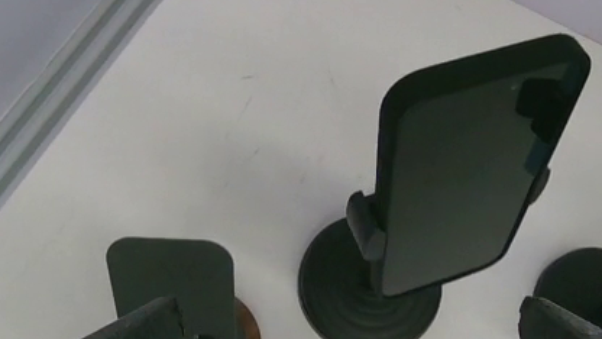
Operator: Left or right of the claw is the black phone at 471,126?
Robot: right
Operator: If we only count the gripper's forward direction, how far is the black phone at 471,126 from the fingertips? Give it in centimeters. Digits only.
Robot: 7.4
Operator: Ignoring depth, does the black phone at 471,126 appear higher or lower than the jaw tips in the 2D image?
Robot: higher
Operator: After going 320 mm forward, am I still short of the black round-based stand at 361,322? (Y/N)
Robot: N
